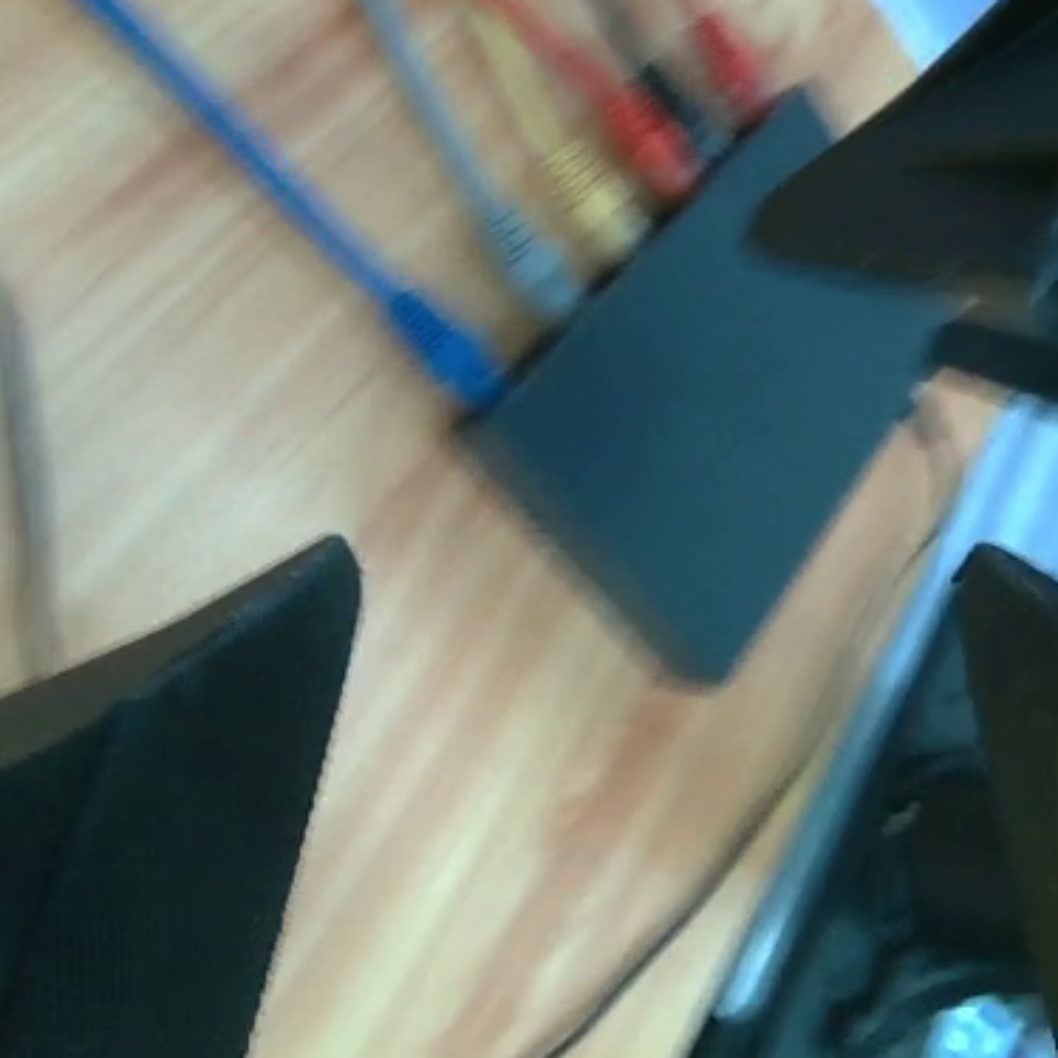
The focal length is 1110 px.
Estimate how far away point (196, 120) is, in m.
0.253
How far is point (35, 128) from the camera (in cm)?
23.3
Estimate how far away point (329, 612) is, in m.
0.137
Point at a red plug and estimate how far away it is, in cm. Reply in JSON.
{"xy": [731, 60], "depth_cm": 33.4}
